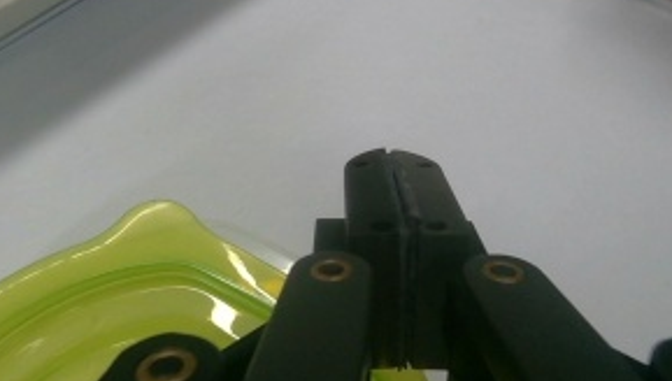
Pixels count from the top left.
The depth of the green lid at <94, 347> is 14.3 cm.
The camera's distance to point <119, 177> comes out to 17.2 cm.
The picture puts point <547, 10> at a depth of 20.5 cm.
